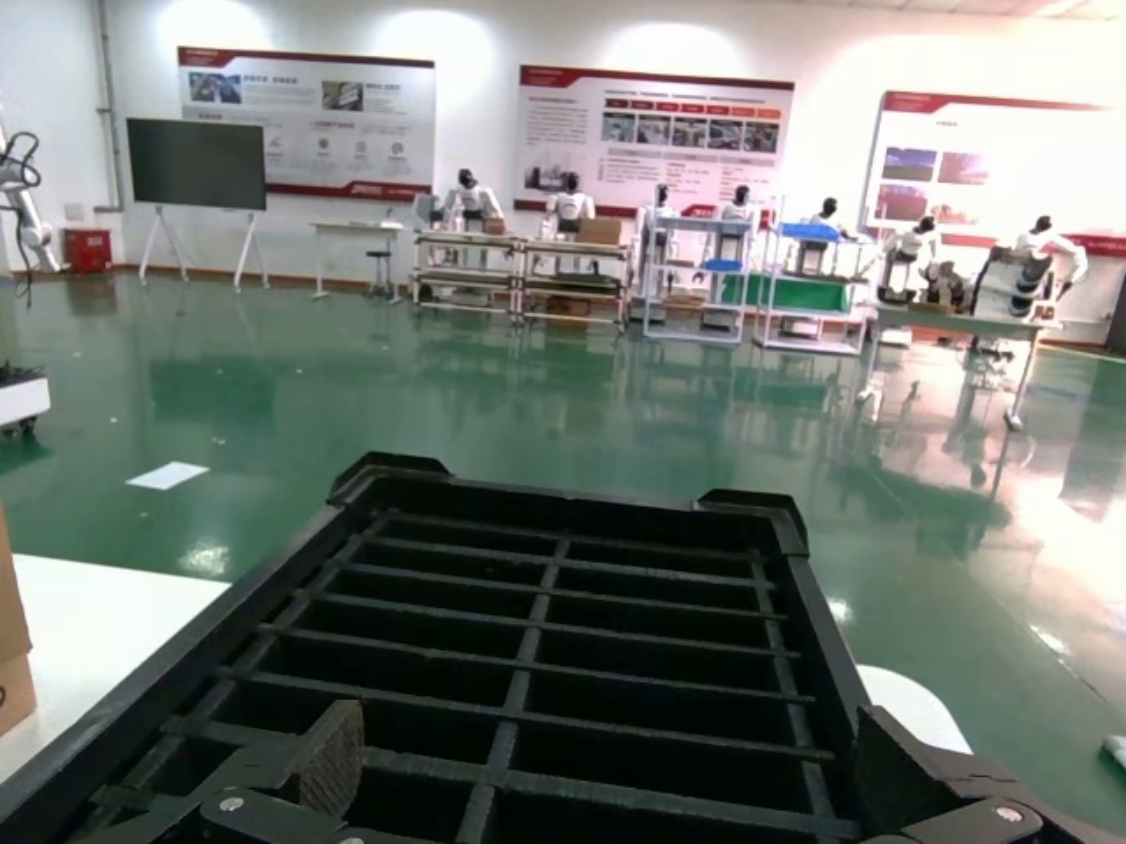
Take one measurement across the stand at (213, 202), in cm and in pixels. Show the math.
Physical span: about 127.4 cm
Endpoints: (134, 202), (266, 202)
Apparent span = 266 - 134 = 132 px
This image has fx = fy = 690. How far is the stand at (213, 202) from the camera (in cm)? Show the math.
Depth = focal length * physical span / apparent span = 690 * 127.4 / 132 = 666.0 cm
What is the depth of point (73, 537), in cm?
217.5
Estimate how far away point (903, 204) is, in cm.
616.8
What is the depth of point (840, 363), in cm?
567.3
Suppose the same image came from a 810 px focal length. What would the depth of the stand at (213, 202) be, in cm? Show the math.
Depth = focal length * physical span / apparent span = 810 * 127.4 / 132 = 781.8 cm
